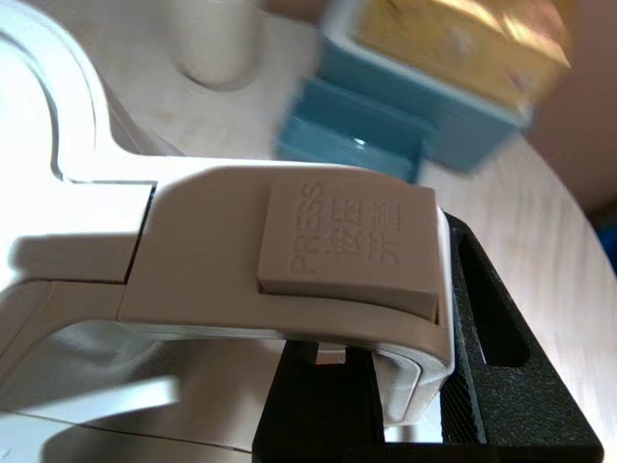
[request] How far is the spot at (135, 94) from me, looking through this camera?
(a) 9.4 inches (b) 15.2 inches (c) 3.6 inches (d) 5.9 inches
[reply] b
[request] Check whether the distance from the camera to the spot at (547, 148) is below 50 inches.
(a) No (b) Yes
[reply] b
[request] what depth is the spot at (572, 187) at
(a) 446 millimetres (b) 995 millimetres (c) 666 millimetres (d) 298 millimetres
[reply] c
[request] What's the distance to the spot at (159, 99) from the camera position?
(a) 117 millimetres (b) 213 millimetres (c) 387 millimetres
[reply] c
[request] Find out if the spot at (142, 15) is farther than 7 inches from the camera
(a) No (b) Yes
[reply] b
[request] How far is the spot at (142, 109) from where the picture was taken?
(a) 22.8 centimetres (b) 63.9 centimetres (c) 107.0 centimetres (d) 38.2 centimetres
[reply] d
